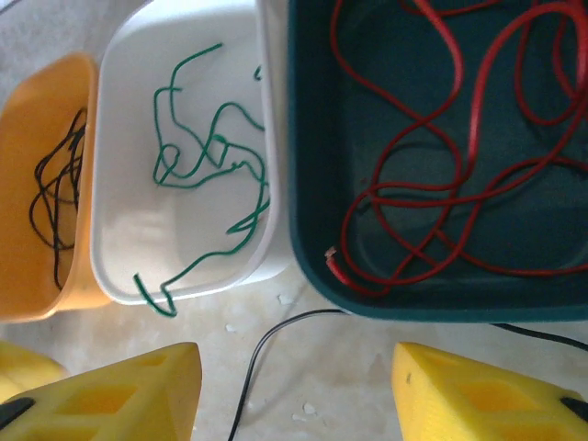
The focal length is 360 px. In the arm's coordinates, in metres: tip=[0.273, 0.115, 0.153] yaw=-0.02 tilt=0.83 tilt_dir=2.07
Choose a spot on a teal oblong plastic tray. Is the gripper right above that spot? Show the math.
Teal oblong plastic tray: pixel (534, 227)
Where the gripper would land: (408, 333)
Gap right in the picture ≈ 0.072 m
Gap up in the picture ≈ 0.056 m
Picture right, in the arm's axes = (cos(yaw), sin(yaw)) = (cos(-0.02), sin(-0.02)) = (1.000, -0.020)
Picture up, in the arm's axes = (-sin(yaw), cos(yaw)) = (0.020, 1.000)
Move = gap right × picture right + gap up × picture up = 0.072 × (1.000, -0.020) + 0.056 × (0.020, 1.000) = (0.073, 0.055) m
Target = tip + move = (0.273, 0.115) + (0.073, 0.055) = (0.346, 0.170) m
Length of the move = √(0.073² + 0.055²) = 0.091 m
Lined up (within 0.02 m)? 0.091 ≥ 0.02, so no
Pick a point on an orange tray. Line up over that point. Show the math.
Orange tray: pixel (41, 107)
Where the gripper would land: (408, 333)
Gap right in the picture ≈ -0.363 m
Gap up in the picture ≈ 0.232 m
Picture right, in the arm's axes = (cos(yaw), sin(yaw)) = (cos(-0.02), sin(-0.02)) = (1.000, -0.020)
Picture up, in the arm's axes = (-sin(yaw), cos(yaw)) = (0.020, 1.000)
Move = gap right × picture right + gap up × picture up = -0.363 × (1.000, -0.020) + 0.232 × (0.020, 1.000) = (-0.358, 0.239) m
Target = tip + move = (0.273, 0.115) + (-0.358, 0.239) = (-0.085, 0.354) m
Length of the move = √((-0.358)² + 0.239²) = 0.430 m
Lined up before moving (within 0.02 m)? 0.430 ≥ 0.02, so no
